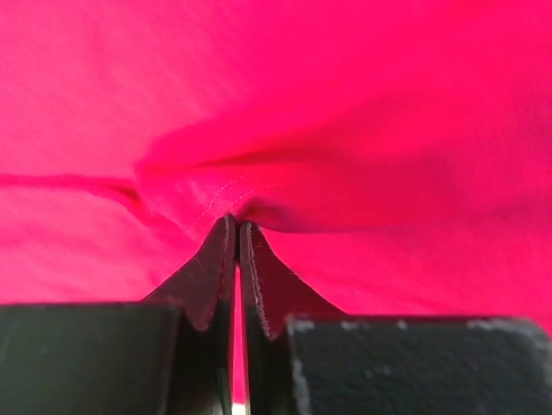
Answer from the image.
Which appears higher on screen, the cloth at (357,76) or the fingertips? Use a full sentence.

The cloth at (357,76) is higher in the photo.

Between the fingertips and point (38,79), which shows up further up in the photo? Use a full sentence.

In the photo, point (38,79) appears further up.

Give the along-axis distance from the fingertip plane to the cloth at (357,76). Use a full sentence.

Counting only the direction the gripper points, the cloth at (357,76) is ahead of the jaw tips by 42 mm.

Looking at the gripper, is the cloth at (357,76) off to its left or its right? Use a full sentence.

To reach the cloth at (357,76), the hand has to go right.

